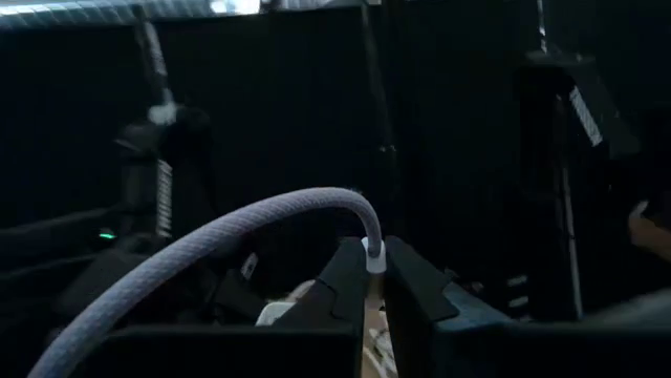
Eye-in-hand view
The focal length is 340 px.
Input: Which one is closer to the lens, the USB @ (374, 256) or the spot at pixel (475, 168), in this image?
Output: the USB @ (374, 256)
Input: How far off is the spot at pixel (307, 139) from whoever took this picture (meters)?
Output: 1.098 m
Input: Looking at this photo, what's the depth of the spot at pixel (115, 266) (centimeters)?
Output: 23.6 cm
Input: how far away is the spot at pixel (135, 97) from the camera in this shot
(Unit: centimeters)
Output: 100.6 cm
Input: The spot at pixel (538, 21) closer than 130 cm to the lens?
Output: yes
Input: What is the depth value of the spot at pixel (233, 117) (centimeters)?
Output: 106.3 cm
